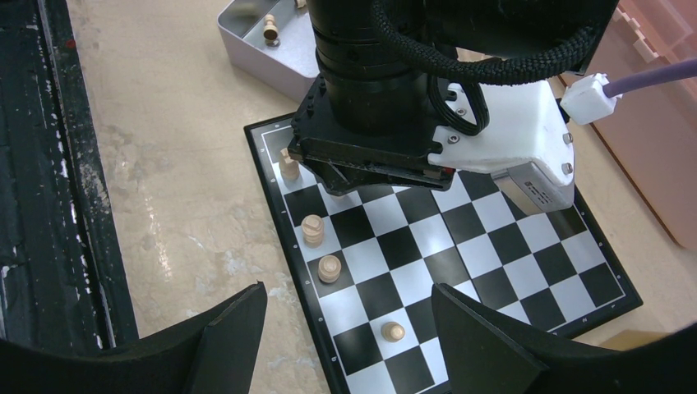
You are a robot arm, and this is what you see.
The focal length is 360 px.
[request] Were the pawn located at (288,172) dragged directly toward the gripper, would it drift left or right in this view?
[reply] Right
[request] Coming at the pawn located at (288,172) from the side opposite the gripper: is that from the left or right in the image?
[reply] Left
